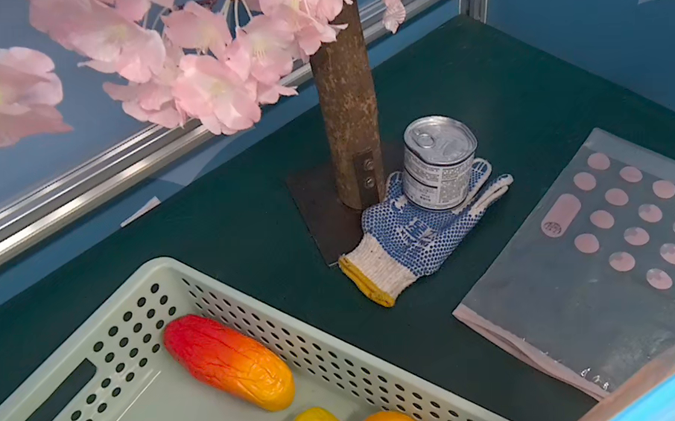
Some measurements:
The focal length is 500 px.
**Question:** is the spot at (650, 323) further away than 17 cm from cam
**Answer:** yes

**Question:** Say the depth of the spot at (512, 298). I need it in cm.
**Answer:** It's about 45.3 cm away.

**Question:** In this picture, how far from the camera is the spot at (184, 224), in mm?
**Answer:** It's 577 mm away.

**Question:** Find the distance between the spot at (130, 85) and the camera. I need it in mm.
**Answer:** About 262 mm from the camera.

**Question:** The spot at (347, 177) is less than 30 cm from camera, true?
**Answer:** no

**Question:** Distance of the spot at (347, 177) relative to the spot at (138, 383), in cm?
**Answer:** Roughly 25.3 cm in a straight line.

